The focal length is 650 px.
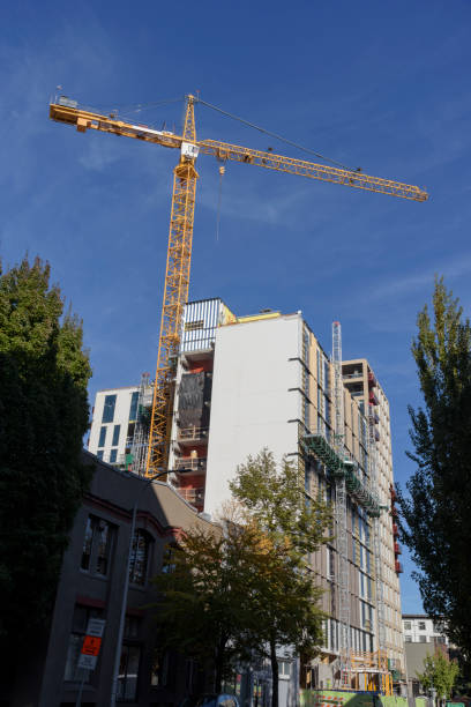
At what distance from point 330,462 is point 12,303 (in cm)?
4690

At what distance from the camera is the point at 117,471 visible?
94.7 ft

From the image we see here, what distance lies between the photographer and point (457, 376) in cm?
2330

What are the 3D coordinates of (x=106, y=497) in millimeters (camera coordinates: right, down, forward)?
(-5537, 6183, 27859)

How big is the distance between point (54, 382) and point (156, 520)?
12056 millimetres

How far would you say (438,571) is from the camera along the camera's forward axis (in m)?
22.3

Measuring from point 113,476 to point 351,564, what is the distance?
48128 mm

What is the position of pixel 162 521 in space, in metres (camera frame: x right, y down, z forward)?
(-3.61, 8.27, 31.89)

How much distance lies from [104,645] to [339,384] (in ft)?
168

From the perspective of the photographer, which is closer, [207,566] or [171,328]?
[207,566]

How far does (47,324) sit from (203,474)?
141 feet

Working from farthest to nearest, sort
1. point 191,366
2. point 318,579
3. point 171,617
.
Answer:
point 191,366
point 318,579
point 171,617

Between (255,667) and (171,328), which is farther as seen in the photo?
(171,328)

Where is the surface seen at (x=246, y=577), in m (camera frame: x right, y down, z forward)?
(0.47, 9.47, 27.47)

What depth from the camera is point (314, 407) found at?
64.1 meters

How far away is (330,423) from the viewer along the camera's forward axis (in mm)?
69812

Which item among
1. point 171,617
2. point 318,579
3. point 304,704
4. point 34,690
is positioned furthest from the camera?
point 318,579

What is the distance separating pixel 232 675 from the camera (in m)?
29.7

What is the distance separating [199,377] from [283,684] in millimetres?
30661

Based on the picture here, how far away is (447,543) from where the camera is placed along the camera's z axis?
2225 cm

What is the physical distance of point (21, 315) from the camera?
2234 centimetres

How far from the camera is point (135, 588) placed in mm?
28625

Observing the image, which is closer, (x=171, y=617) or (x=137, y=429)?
(x=171, y=617)
